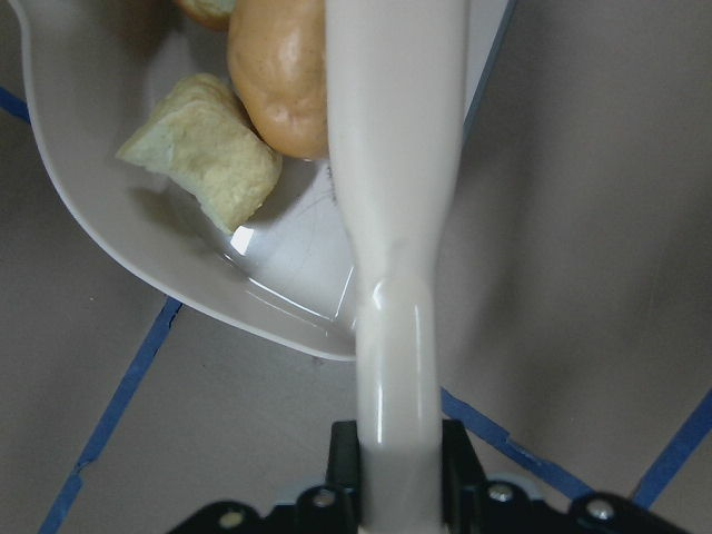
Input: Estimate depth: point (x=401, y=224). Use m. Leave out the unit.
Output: 0.143
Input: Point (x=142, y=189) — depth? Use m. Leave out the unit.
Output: 0.254
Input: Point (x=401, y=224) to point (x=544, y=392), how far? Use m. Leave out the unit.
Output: 0.138
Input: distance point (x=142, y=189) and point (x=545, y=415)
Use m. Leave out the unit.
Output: 0.220
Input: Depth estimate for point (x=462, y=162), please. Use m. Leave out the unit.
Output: 0.237
